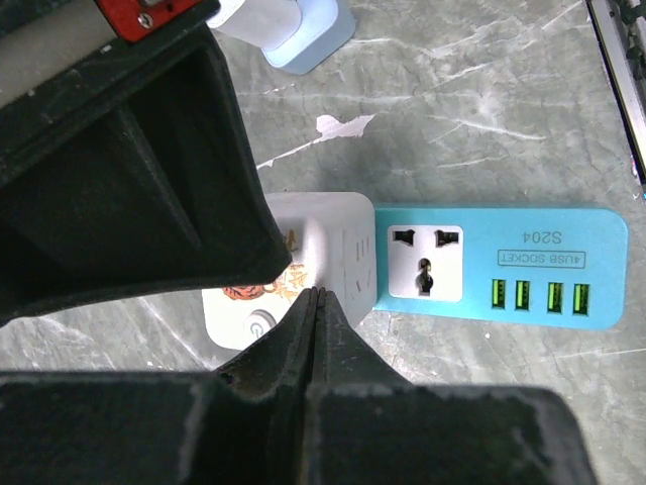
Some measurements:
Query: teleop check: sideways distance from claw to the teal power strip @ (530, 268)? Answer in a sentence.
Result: The side-to-side move that centers the gripper on the teal power strip @ (530, 268) is 85 mm right.
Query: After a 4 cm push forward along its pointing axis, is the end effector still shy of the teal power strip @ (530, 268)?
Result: No
